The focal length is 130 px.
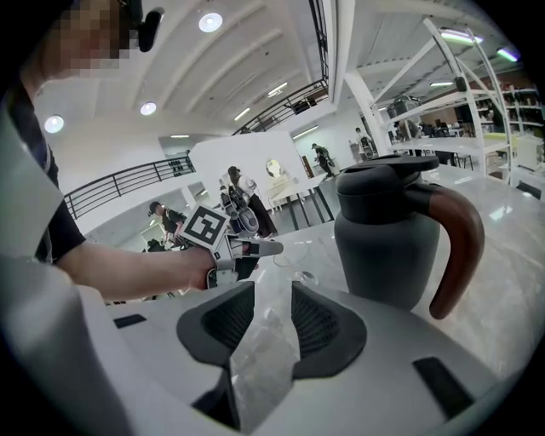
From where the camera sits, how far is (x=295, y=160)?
10.939 feet

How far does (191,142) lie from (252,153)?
192.81 inches

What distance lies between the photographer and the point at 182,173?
4602 mm

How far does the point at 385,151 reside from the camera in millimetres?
1744

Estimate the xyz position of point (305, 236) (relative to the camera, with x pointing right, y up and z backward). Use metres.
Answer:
(0.122, -0.066, -0.484)

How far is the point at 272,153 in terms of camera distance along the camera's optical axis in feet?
11.164

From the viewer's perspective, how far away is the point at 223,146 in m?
3.683

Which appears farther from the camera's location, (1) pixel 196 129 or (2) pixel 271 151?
(1) pixel 196 129

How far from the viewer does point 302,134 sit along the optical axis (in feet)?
15.922

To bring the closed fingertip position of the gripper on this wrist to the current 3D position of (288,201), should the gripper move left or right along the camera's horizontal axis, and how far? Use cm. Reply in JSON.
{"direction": "right", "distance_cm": 20.6}

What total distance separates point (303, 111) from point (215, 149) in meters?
3.301

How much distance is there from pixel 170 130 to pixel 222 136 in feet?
10.112

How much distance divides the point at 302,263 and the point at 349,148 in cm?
604.4

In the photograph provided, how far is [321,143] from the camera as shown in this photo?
15.894ft

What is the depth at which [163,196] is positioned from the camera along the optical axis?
369.4cm

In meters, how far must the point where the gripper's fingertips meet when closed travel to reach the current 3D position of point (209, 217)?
0.149

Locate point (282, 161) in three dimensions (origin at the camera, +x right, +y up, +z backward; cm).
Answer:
(24.4, 161.6, -342.4)

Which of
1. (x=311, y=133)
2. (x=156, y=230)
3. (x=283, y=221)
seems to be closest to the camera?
(x=283, y=221)

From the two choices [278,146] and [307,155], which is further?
[307,155]

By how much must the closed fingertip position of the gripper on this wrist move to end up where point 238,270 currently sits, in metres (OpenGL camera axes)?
(-0.067, -0.054, -0.146)

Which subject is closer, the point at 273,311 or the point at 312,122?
the point at 273,311

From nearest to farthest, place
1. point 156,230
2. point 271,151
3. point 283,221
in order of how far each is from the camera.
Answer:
point 283,221, point 271,151, point 156,230

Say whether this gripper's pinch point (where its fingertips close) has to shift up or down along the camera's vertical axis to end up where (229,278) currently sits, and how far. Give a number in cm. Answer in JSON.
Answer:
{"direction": "down", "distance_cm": 5.3}

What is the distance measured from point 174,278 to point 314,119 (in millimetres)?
5272

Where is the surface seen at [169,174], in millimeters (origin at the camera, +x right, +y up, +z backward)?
(-3869, 1665, -3866)

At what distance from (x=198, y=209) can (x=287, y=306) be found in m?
0.271

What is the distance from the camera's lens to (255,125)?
190.17 inches
